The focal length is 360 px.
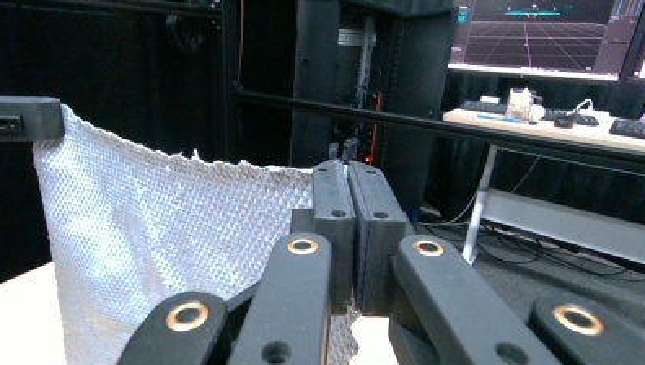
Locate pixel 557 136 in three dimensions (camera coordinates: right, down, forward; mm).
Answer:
(690, -137, 1043)

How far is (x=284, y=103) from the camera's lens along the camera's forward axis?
134.7 centimetres

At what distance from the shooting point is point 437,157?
2014 millimetres

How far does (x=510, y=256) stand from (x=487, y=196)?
413mm

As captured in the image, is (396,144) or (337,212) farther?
(396,144)

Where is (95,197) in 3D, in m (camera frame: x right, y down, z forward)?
(-0.132, 0.009, 0.202)

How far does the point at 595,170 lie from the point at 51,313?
6.598 ft

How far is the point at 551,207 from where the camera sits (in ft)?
4.744

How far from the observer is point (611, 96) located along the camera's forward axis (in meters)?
1.545

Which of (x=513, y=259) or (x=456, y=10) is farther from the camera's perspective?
(x=513, y=259)

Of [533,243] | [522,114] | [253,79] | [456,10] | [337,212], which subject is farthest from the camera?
[533,243]

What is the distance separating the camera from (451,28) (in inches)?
53.67

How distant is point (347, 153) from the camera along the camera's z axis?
2.049 m

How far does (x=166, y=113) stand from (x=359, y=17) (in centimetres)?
112.4

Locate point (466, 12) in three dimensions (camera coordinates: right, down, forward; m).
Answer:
(0.568, -0.673, 1.393)

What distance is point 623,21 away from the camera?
1202mm

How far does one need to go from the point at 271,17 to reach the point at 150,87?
0.594 metres

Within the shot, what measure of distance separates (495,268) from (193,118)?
1.530 m

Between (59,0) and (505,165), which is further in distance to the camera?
(505,165)

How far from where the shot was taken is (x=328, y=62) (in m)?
1.519

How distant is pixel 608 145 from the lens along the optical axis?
0.893 m

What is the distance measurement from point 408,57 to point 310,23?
0.576 m

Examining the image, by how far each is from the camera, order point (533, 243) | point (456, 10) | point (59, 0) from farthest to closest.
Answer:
point (533, 243) > point (456, 10) > point (59, 0)
